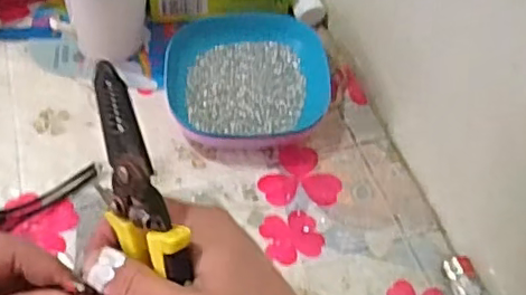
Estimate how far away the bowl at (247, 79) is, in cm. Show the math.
Opposite edges: (163, 81), (332, 81)
True size: about 15.0 cm
Apparent size = 332 - 163 = 169 px
Focal length: about 670 px
Distance from the camera = focal length * true size / apparent size = 670 * 15.0 / 169 = 59.5 cm
